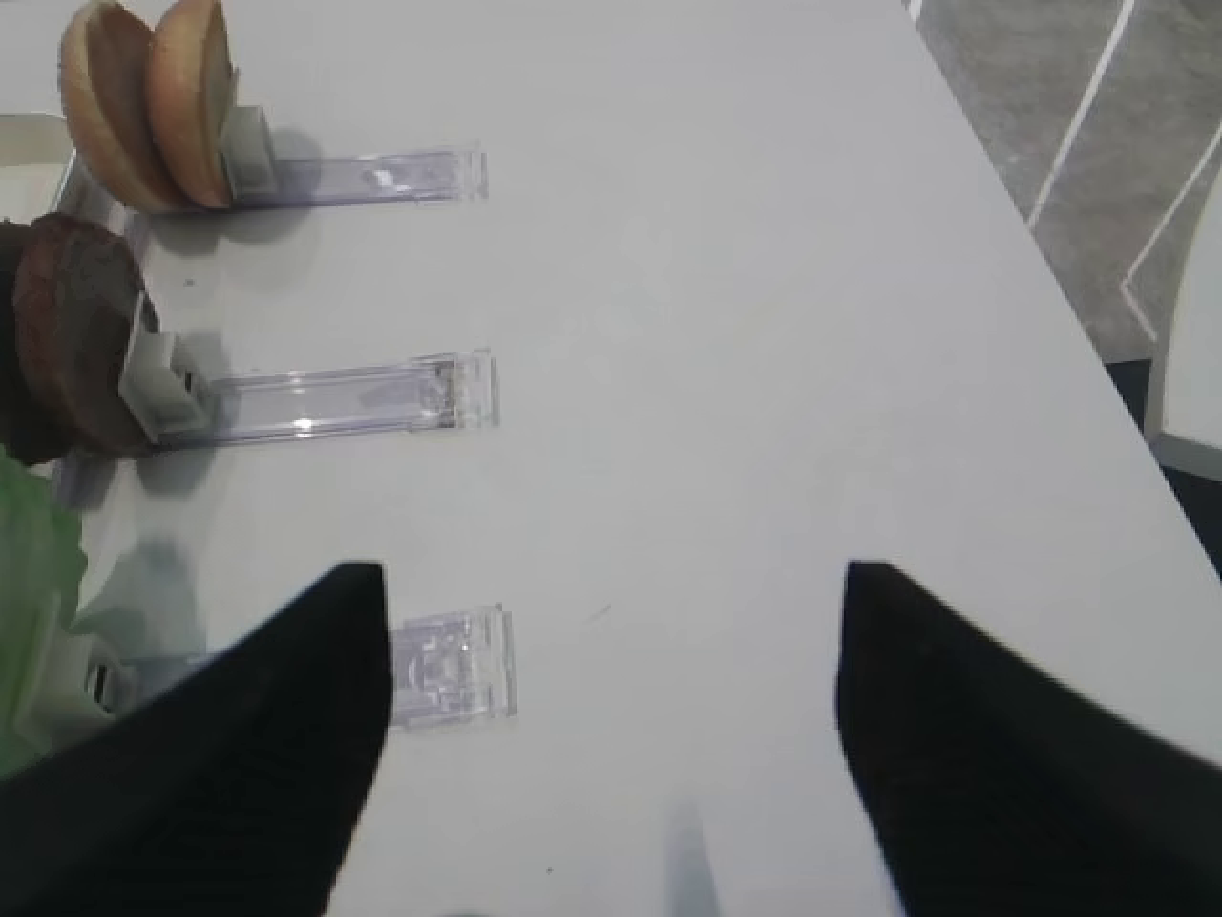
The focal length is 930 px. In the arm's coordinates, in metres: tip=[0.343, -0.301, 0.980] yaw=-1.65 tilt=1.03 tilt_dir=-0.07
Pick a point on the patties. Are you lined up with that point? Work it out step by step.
Patties: at (73, 333)
Where the gripper would land if lowered straight down: below the image
Error right in the image ≈ -0.190 m
Error up in the image ≈ 0.171 m
Image right, in the arm's axes = (cos(yaw), sin(yaw)) = (cos(-1.65), sin(-1.65)) = (-0.079, -0.997)
Image up, in the arm's axes = (-sin(yaw), cos(yaw)) = (0.997, -0.079)
Move = error right × image right + error up × image up = -0.190 × (-0.079, -0.997) + 0.171 × (0.997, -0.079) = (0.185, 0.176) m
New position = tip + move = (0.343, -0.301) + (0.185, 0.176) = (0.528, -0.125) m
Length of the move = √(0.185² + 0.176²) = 0.255 m
Lined up (within 0.02 m)? 0.255 ≥ 0.02, so no
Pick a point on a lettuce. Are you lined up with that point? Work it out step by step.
Lettuce: at (33, 575)
Where the gripper would land if lowered straight down: below the image
Error right in the image ≈ -0.183 m
Error up in the image ≈ 0.088 m
Image right, in the arm's axes = (cos(yaw), sin(yaw)) = (cos(-1.65), sin(-1.65)) = (-0.079, -0.997)
Image up, in the arm's axes = (-sin(yaw), cos(yaw)) = (0.997, -0.079)
Move = error right × image right + error up × image up = -0.183 × (-0.079, -0.997) + 0.088 × (0.997, -0.079) = (0.102, 0.175) m
New position = tip + move = (0.343, -0.301) + (0.102, 0.175) = (0.445, -0.126) m
Length of the move = √(0.102² + 0.175²) = 0.203 m
Lined up (within 0.02 m)? 0.203 ≥ 0.02, so no
